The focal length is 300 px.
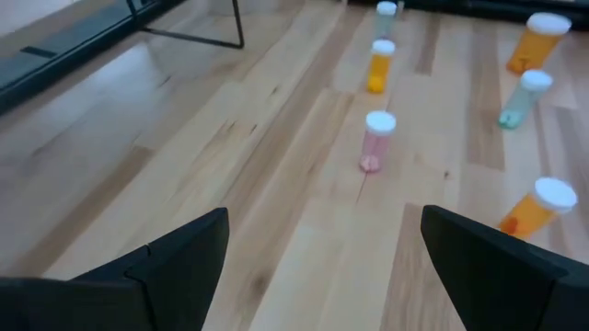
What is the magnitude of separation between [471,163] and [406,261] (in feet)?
0.465

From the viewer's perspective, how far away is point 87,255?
0.251m

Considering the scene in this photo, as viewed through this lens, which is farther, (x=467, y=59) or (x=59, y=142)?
(x=467, y=59)

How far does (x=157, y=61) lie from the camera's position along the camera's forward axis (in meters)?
0.452

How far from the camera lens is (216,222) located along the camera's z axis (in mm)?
93

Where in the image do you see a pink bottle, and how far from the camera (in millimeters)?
(376, 139), 268 millimeters

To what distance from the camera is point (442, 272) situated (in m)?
0.094

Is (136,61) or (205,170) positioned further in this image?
(136,61)

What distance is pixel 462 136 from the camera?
338 millimetres

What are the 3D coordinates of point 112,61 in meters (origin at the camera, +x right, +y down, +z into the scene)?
(-0.285, -0.166, 0.456)

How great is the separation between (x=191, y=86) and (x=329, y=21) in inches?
11.05

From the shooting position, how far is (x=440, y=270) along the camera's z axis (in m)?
0.095

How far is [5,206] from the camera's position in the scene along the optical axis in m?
0.286

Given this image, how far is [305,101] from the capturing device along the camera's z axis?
384mm

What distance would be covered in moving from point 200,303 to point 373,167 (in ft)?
0.806

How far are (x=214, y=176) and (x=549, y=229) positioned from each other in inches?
12.37

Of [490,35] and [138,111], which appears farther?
[490,35]

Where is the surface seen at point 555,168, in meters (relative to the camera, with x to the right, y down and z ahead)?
(0.267, 0.000, 0.305)
